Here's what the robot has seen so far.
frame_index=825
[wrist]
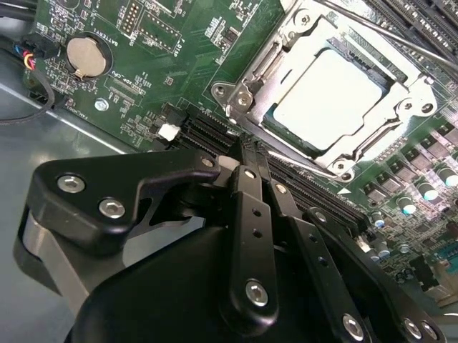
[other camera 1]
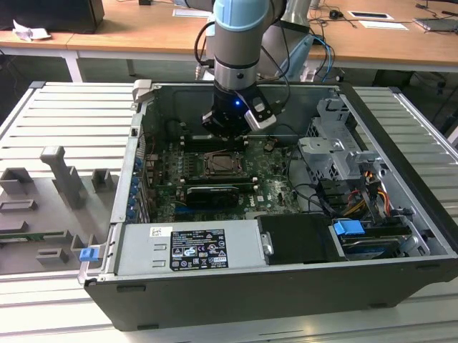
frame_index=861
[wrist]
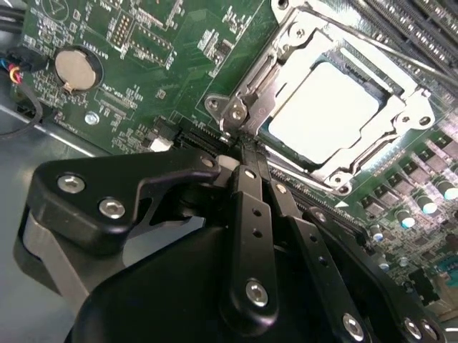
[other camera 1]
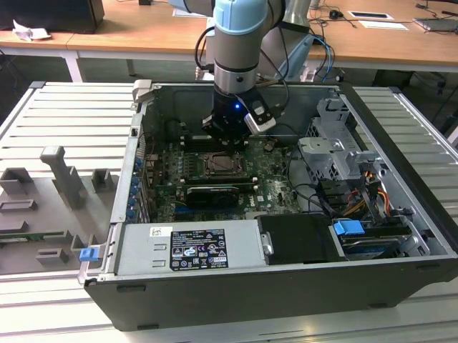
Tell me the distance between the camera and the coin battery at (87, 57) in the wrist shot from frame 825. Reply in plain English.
Depth: 143 millimeters.
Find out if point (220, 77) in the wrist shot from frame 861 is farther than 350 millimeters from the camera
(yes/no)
no
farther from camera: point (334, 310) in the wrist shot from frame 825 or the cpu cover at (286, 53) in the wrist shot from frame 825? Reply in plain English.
I think the cpu cover at (286, 53) in the wrist shot from frame 825.
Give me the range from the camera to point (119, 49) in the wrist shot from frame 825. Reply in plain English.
145 millimeters or so.
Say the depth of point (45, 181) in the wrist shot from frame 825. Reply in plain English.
Approximately 67 millimeters.
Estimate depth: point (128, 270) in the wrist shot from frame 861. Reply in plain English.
Roughly 62 millimeters from the viewpoint.
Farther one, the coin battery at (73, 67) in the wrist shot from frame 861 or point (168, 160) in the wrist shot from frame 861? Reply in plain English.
The coin battery at (73, 67) in the wrist shot from frame 861 is the farther one.
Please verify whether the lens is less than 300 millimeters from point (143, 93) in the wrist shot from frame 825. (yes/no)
yes
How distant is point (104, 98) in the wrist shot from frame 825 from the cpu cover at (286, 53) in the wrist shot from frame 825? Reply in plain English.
103 millimeters or so.
